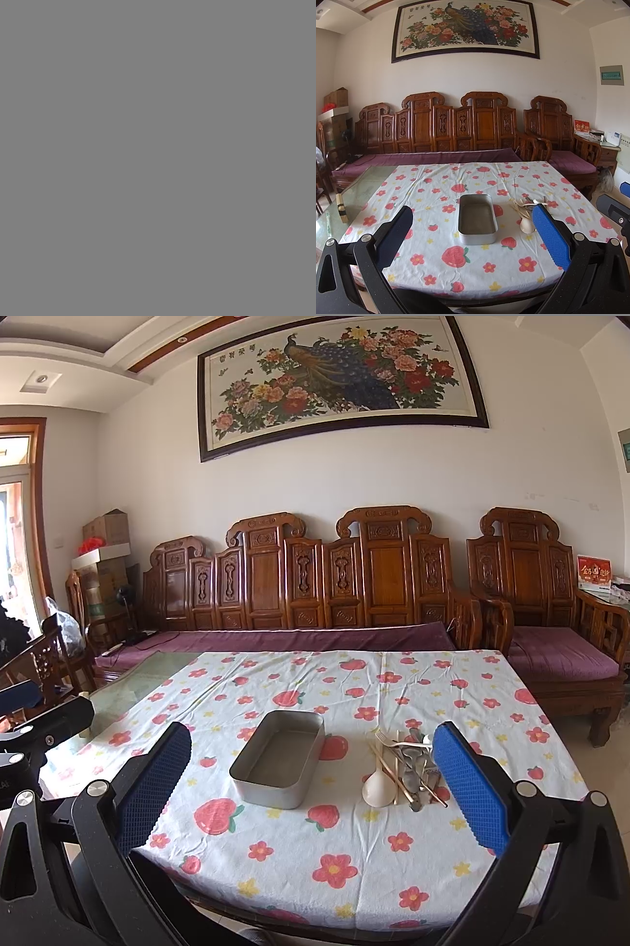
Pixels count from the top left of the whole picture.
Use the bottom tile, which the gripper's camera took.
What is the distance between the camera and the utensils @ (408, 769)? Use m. Close to 0.459 m.
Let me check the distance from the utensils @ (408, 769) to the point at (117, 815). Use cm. It's about 49.2 cm.
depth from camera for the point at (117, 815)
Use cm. It's about 6.0 cm away.
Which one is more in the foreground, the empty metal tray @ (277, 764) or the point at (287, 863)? It's the point at (287, 863).
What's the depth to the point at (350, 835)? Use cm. It's roughly 34.9 cm from the lens.
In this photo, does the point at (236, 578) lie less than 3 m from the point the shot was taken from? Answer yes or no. yes
